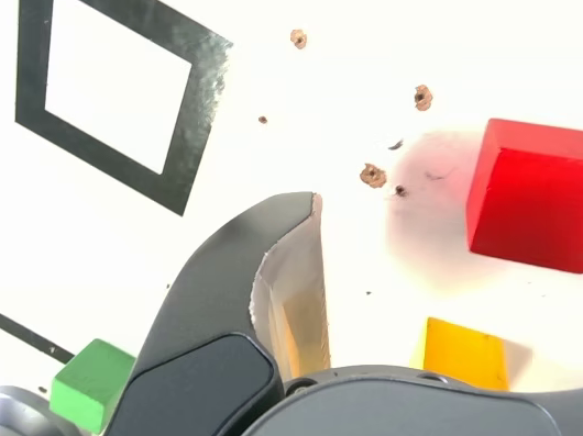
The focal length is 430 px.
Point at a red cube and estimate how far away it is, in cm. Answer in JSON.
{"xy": [547, 196], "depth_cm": 13.9}
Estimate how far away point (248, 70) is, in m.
0.18
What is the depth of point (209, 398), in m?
0.06
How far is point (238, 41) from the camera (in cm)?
18.1
